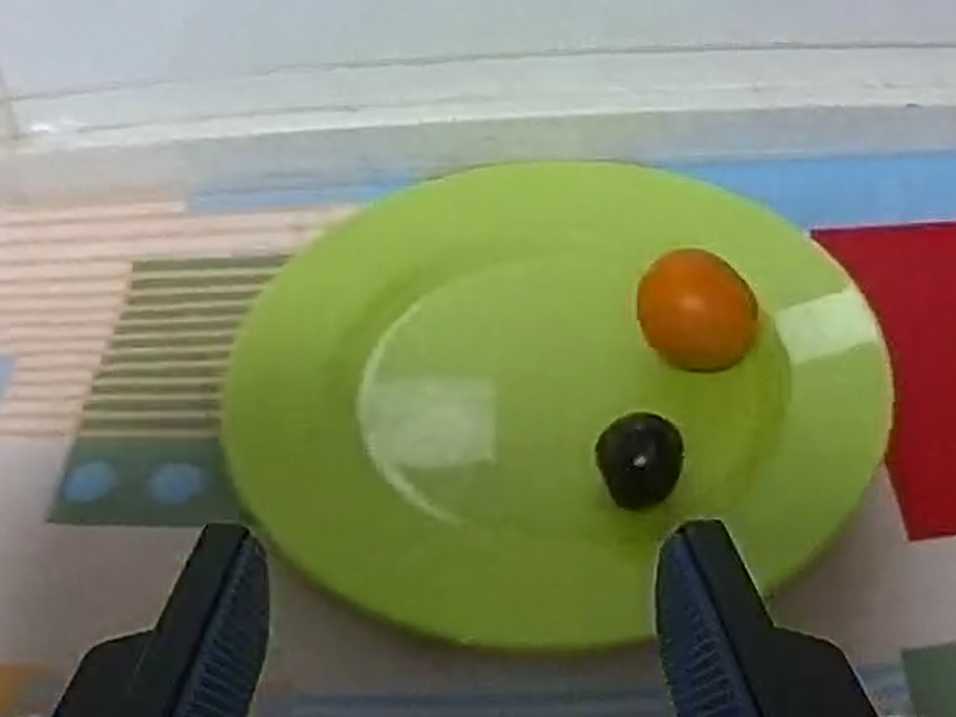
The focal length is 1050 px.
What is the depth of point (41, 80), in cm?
42.9
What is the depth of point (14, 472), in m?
0.344
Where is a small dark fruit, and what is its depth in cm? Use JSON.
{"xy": [639, 450], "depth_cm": 29.7}
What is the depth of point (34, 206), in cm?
44.7
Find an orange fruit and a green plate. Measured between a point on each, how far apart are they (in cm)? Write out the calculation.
Orange fruit: pixel (697, 312), depth ≈ 33.1 cm
Green plate: pixel (431, 373), depth ≈ 36.0 cm
Offset across the image ≈ 8.9 cm
Depth offset = 36.0 - 33.1 = 2.9 cm
Straight-line distance = sqrt(offset across the image^2 + depth offset^2) = sqrt(8.9^2 + 2.9^2) = 9.4 cm
